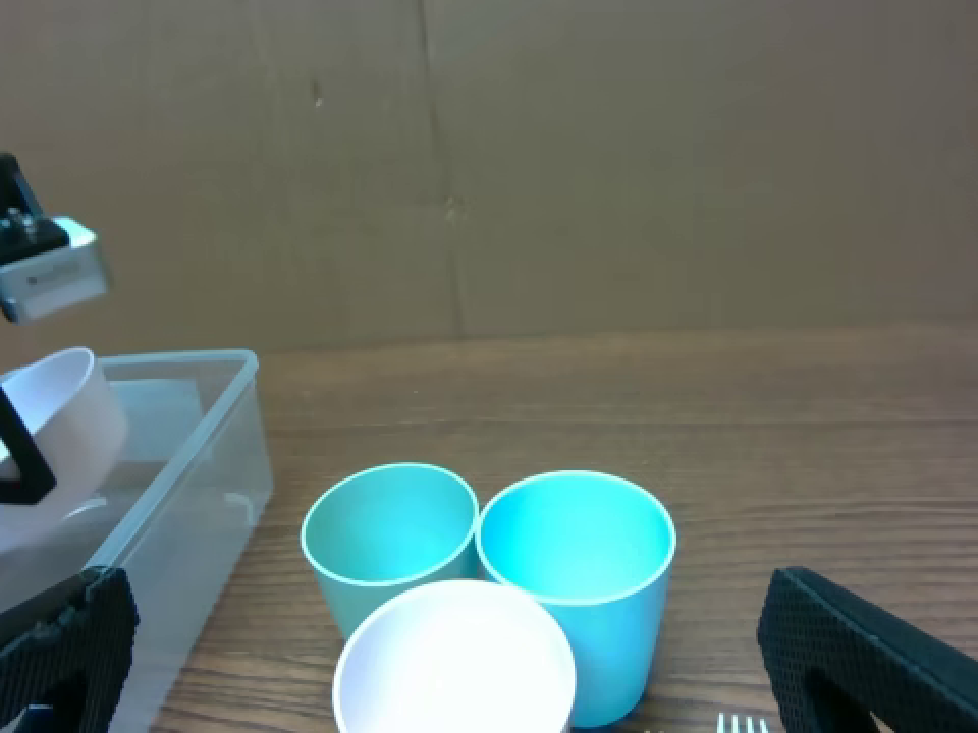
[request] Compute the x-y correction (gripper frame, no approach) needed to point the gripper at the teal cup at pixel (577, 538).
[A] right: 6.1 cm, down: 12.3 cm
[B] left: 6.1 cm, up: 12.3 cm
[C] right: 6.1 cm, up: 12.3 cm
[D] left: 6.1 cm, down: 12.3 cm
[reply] [A] right: 6.1 cm, down: 12.3 cm
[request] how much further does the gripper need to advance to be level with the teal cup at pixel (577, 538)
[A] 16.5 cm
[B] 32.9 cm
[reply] [A] 16.5 cm
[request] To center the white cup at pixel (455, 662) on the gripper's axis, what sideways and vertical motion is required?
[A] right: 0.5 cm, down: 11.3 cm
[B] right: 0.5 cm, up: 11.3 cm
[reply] [A] right: 0.5 cm, down: 11.3 cm
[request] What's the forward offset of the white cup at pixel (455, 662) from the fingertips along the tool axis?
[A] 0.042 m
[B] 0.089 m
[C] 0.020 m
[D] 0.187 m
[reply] [B] 0.089 m
